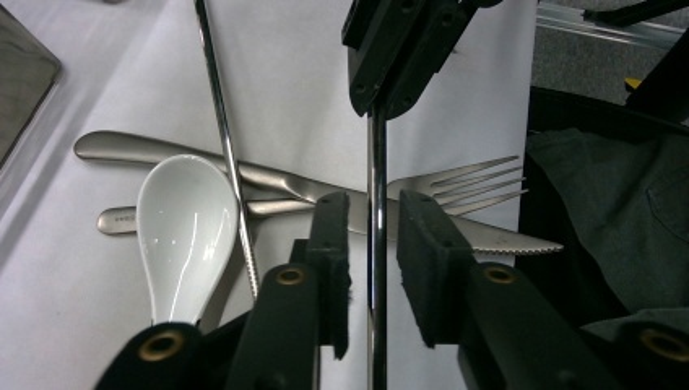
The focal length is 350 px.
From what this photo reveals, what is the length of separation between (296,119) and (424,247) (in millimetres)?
124

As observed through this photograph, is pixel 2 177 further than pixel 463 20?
Yes

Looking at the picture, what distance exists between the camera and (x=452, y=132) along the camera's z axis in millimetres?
185

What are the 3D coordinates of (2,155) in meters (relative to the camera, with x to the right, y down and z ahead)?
(-0.164, -0.019, 0.168)

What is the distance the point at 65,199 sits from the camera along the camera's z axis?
16.8 cm

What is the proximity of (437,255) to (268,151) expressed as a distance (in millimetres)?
124

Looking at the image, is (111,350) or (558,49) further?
(558,49)

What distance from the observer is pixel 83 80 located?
189 mm

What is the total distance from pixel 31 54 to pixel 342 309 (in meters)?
0.201

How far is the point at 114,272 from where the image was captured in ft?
0.517

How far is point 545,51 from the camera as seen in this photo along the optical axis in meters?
1.038

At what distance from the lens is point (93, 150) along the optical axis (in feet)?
0.556

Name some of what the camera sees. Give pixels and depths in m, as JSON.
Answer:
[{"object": "dark sleeve", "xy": [618, 212], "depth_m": 0.224}, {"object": "white ceramic spoon", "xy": [182, 226], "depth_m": 0.160}]

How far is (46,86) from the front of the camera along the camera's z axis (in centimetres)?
18.1

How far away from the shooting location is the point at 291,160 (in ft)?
0.582

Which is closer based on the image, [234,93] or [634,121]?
[234,93]

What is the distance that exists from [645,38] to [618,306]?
1.267 metres

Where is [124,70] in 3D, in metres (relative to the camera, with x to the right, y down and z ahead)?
(-0.121, -0.068, 0.192)
